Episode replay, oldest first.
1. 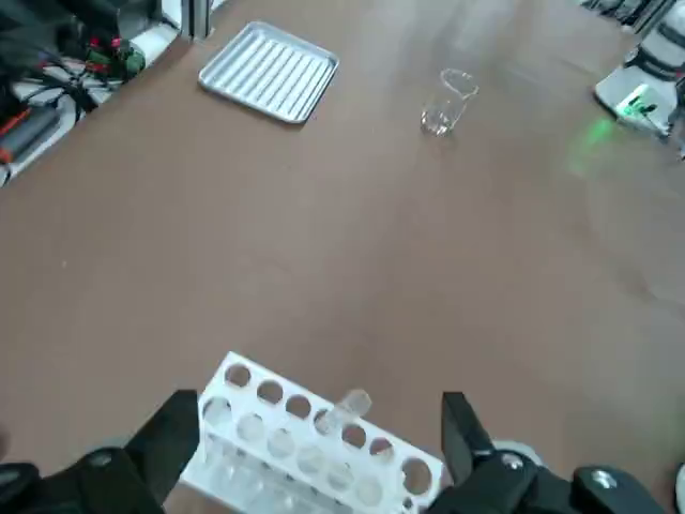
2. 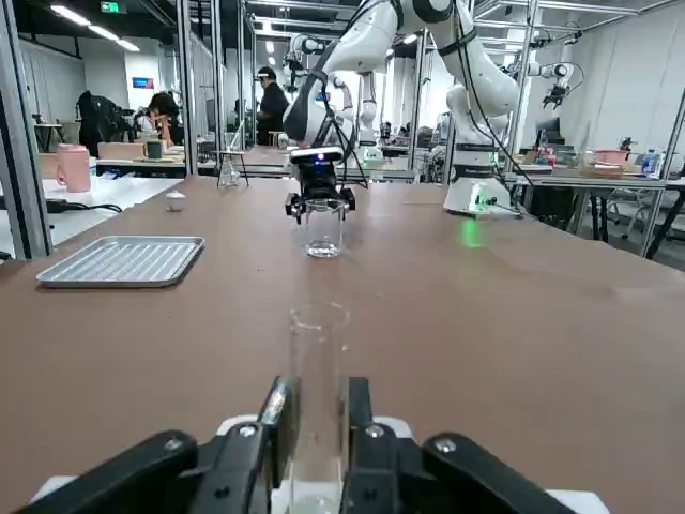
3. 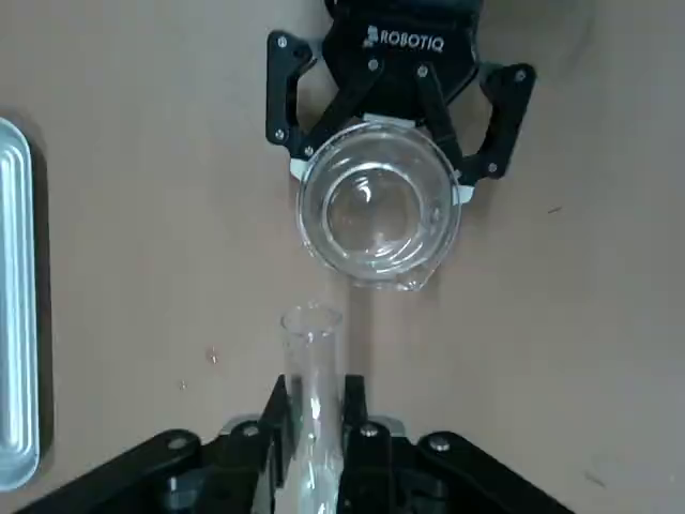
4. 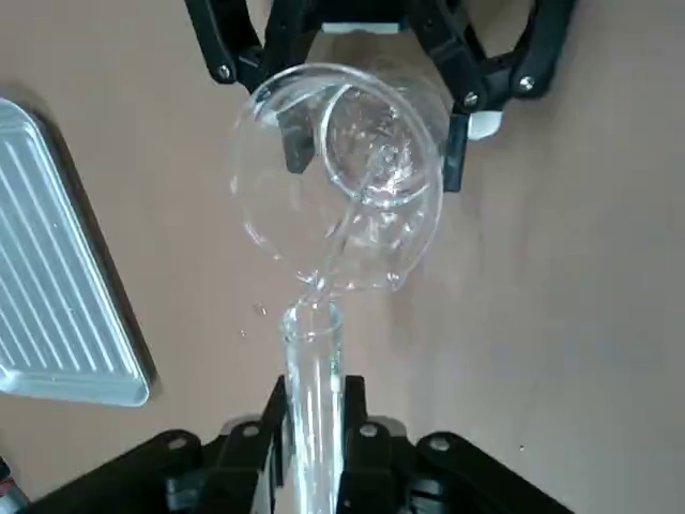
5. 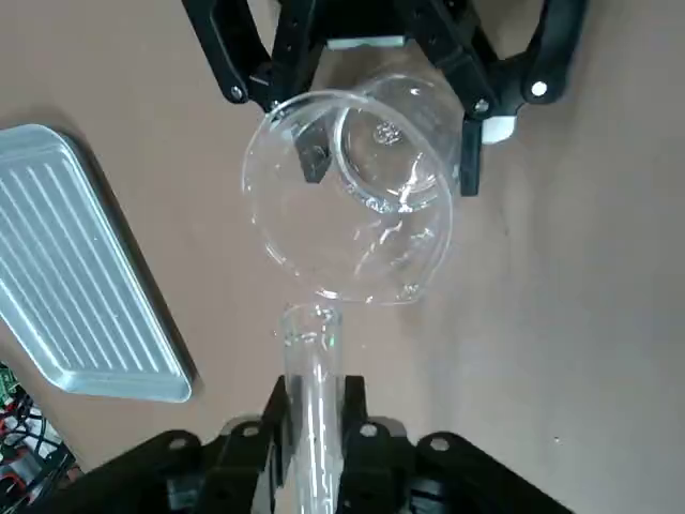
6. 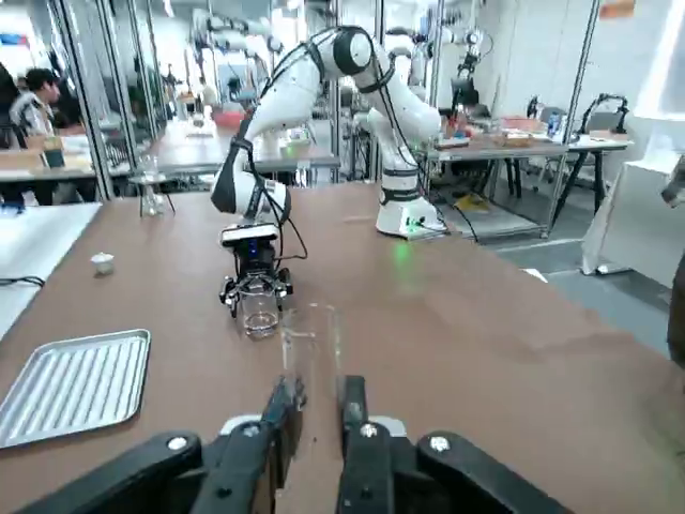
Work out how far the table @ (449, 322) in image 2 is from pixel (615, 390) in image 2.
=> 7.6 in
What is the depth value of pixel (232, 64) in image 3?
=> 11.2 in
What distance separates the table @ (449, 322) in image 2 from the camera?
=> 21.2 in
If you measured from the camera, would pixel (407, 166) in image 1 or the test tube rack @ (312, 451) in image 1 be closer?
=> the test tube rack @ (312, 451) in image 1
